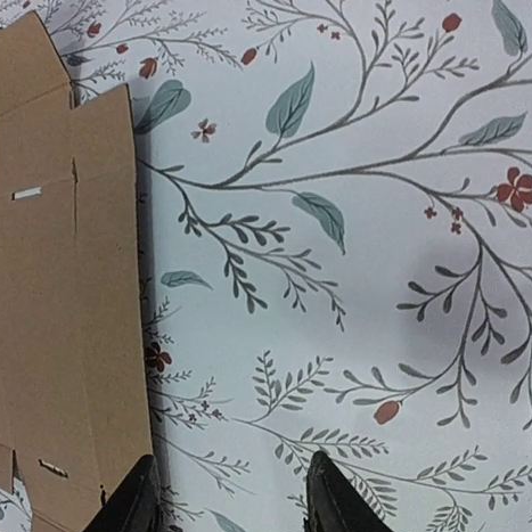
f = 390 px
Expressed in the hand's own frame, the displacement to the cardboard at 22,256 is 12.4 cm left, 0.6 cm up and 13.4 cm forward.
